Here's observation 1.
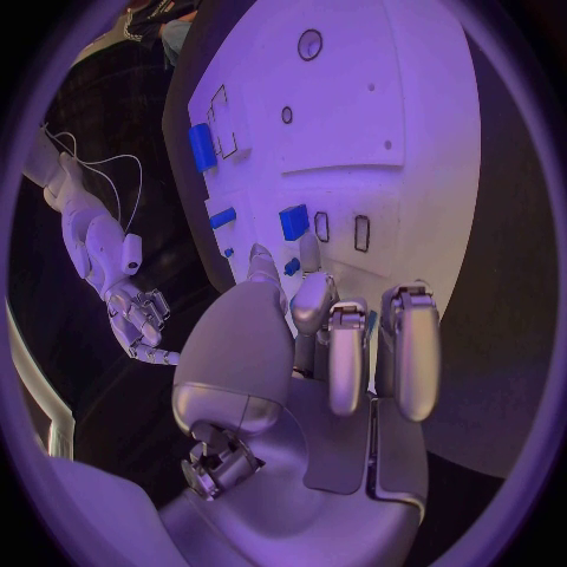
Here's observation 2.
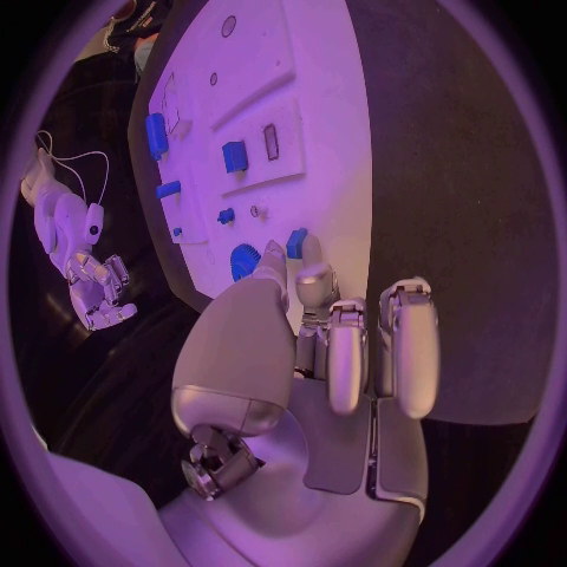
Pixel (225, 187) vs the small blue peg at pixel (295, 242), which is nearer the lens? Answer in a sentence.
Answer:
Between pixel (225, 187) and the small blue peg at pixel (295, 242), the lens is nearest to the small blue peg at pixel (295, 242).
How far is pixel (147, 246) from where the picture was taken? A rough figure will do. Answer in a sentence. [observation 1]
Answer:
The camera sees pixel (147, 246) at a depth of 706 mm.
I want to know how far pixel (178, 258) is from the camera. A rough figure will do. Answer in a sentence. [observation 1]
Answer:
The distance between the lens and pixel (178, 258) is 858 mm.
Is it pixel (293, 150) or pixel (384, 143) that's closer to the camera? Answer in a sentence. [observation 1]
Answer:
Between pixel (293, 150) and pixel (384, 143), the one more in the foreground is pixel (384, 143).
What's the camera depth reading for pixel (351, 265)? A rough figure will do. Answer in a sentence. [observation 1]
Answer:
From the look of it, pixel (351, 265) is 141 mm from the camera.
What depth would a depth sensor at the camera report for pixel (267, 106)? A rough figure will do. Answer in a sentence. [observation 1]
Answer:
The depth of pixel (267, 106) is 117 mm.
